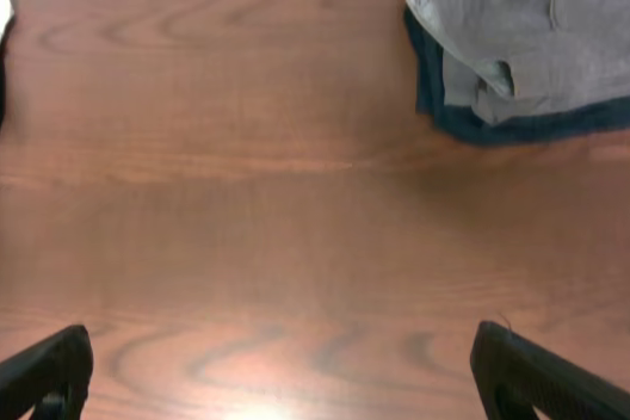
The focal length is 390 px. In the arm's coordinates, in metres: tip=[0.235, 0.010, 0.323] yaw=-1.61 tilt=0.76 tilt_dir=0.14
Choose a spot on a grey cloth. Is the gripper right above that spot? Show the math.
Grey cloth: pixel (561, 54)
Going straight down, the gripper lands at: (332, 344)
Offset right in the image ~ 0.228 m
Offset up in the image ~ 0.258 m
Image right, in the arm's axes = (cos(yaw), sin(yaw)) = (cos(-1.61), sin(-1.61)) = (-0.039, -0.999)
Image up, in the arm's axes = (-sin(yaw), cos(yaw)) = (0.999, -0.039)
Move = offset right * image right + offset up * image up = 0.228 * (-0.039, -0.999) + 0.258 * (0.999, -0.039) = (0.249, -0.238) m
Target = tip + move = (0.235, 0.010) + (0.249, -0.238) = (0.484, -0.228) m
Length of the move = sqrt(0.249**2 + (-0.238)**2) = 0.344 m
Lined up (within 0.02 m)? 0.344 >= 0.02, so no
